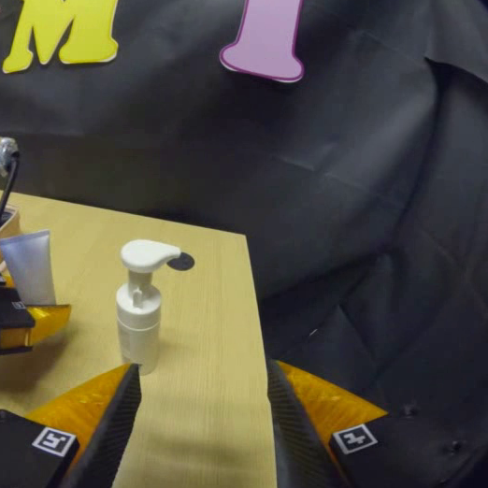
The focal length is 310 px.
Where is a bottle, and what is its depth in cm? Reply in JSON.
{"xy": [140, 315], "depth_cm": 28.7}
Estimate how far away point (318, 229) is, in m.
0.74
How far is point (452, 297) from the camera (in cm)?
52.3
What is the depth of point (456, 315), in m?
0.50
